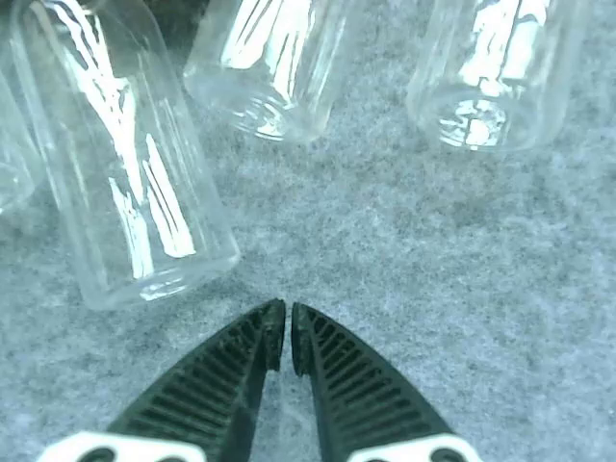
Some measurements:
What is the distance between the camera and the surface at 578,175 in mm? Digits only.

138

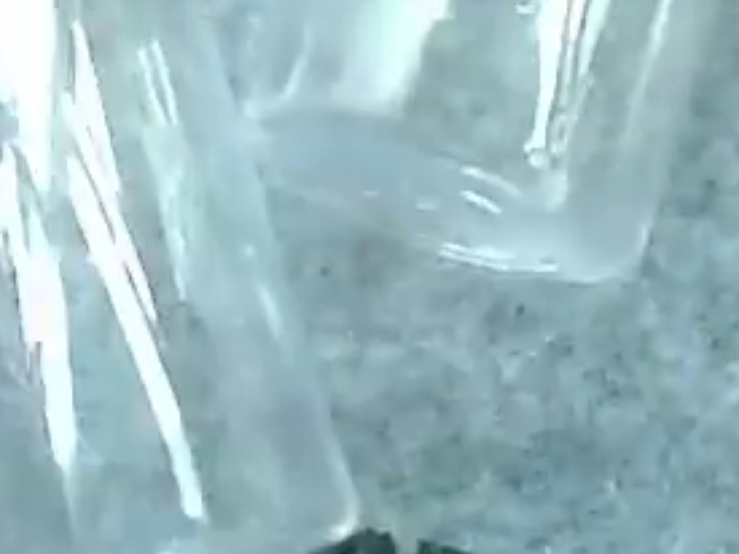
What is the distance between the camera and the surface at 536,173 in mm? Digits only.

142

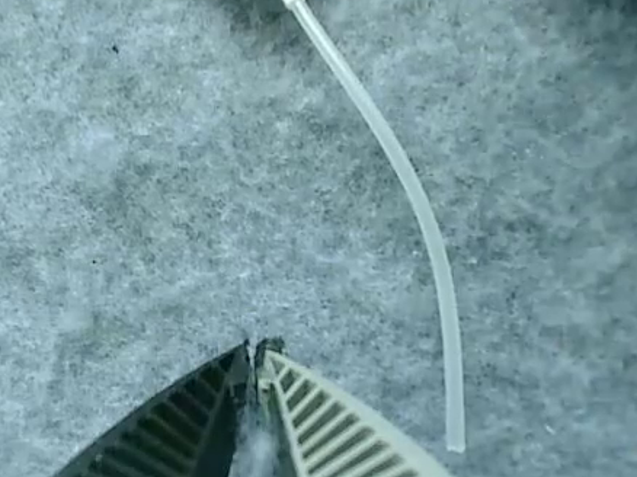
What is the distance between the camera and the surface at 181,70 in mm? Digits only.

144

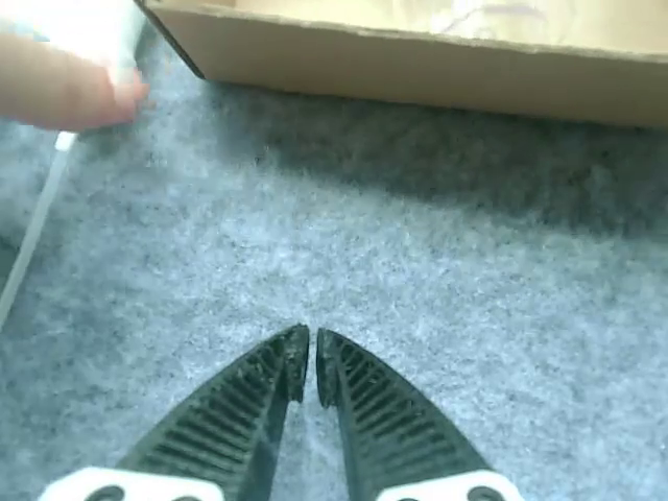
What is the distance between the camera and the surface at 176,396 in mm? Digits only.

136

